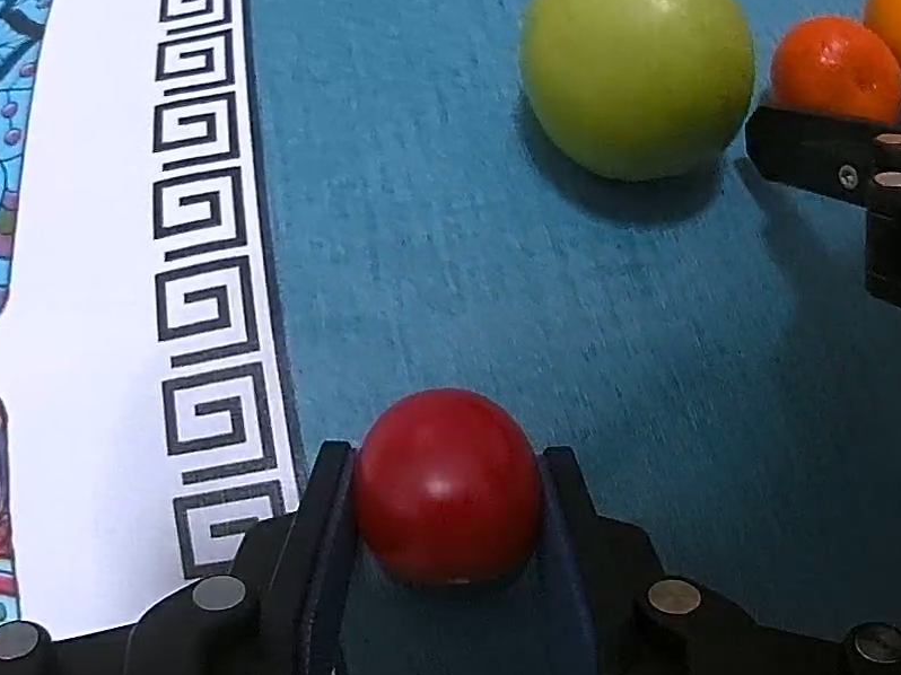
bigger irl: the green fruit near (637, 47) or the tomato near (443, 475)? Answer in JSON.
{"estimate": "green fruit"}
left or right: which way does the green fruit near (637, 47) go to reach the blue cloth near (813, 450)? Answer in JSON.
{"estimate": "right"}
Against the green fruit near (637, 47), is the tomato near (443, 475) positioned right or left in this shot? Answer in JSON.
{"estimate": "left"}
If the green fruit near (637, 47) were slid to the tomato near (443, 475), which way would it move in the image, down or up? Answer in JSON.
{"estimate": "down"}
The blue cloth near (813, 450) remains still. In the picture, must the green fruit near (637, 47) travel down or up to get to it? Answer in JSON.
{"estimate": "down"}
